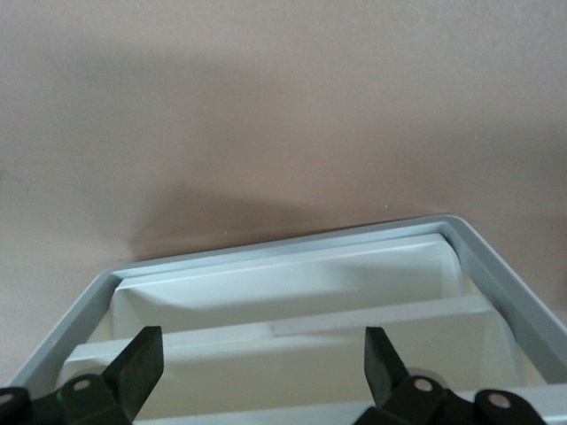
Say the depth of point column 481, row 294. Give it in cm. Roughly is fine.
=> 20 centimeters
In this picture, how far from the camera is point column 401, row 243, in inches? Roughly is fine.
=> 9 inches
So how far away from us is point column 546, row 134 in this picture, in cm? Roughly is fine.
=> 22 centimeters
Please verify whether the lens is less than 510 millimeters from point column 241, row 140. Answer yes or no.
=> yes
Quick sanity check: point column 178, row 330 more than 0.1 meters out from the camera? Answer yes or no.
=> yes
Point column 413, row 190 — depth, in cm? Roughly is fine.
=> 24 centimeters
